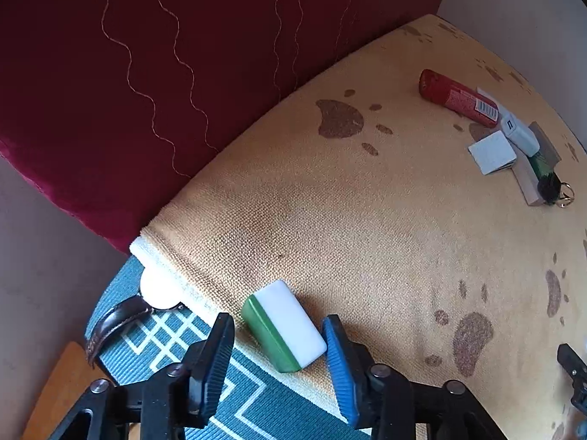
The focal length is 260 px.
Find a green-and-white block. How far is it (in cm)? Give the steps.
Location: (289, 325)
Endpoints: (256, 290), (307, 366)
Size in pixels = sqrt((307 - 256)^2 + (366 - 290)^2) = 92 px
Real size: about 4.1 cm
Distance from the camera = focal length * real size / size in pixels = 260 * 4.1 / 92 = 11.6 cm
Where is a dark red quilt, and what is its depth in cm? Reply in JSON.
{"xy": [148, 91], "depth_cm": 10.1}
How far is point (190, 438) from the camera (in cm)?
12.2
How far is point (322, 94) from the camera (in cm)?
18.7
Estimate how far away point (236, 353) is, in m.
0.138
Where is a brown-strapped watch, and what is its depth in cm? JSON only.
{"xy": [127, 321], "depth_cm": 13.3}
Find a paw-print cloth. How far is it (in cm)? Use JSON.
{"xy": [361, 227], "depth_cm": 15.3}
